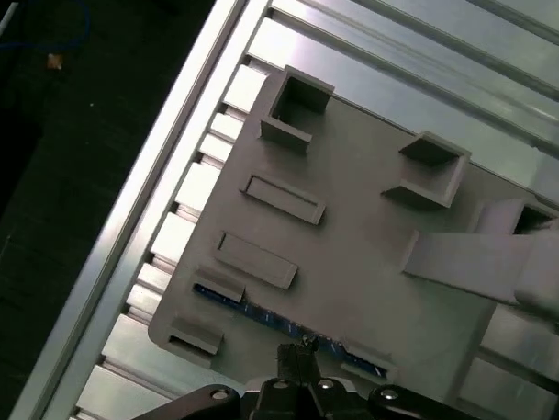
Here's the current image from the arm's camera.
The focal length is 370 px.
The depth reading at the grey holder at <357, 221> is 0.256 m.
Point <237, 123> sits 0.264 m from the camera.
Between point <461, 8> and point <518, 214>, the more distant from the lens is point <461, 8>.
